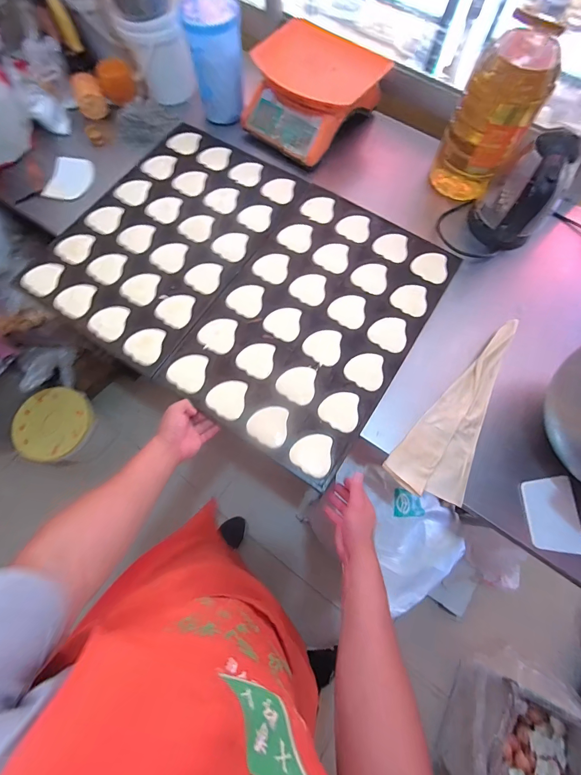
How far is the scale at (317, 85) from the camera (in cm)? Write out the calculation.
Edges: (251, 49), (375, 107)
Physical size: about 34.4 cm
Apparent size = sqrt((375 - 251)^2 + (107 - 49)^2) = 137 px
Focal length: about 340 px
Depth = focal length * physical size / apparent size = 340 * 34.4 / 137 = 85.4 cm
